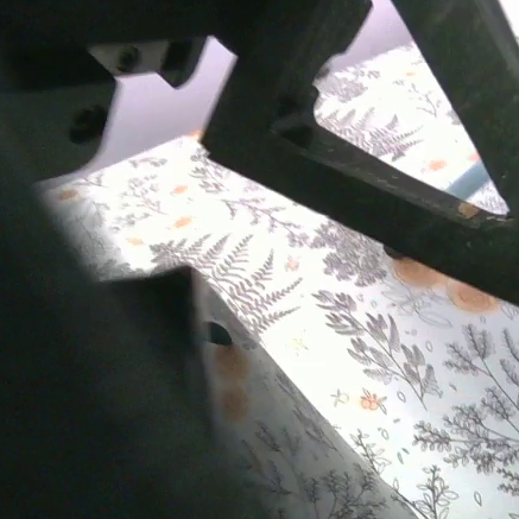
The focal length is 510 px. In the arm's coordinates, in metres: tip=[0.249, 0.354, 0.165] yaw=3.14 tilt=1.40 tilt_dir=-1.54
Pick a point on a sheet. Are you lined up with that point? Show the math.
Sheet: pixel (384, 373)
Where the gripper would land if lowered straight down: below the picture
Gap right in the picture ≈ 0.024 m
Gap up in the picture ≈ 0.130 m
Picture right, in the arm's axes = (cos(yaw), sin(yaw)) = (cos(3.14), sin(3.14)) = (-1.000, 0.002)
Picture up, in the arm's axes = (-sin(yaw), cos(yaw)) = (-0.002, -1.000)
Move = gap right · picture right + gap up · picture up = 0.024 · (-1.000, 0.002) + 0.130 · (-0.002, -1.000) = (-0.024, -0.130) m
Target = tip + move = (0.249, 0.354) + (-0.024, -0.130) = (0.225, 0.224) m
Distance to move = √((-0.024)² + (-0.130)²) = 0.132 m
Lined up (within 0.02 m)? 0.132 ≥ 0.02, so no
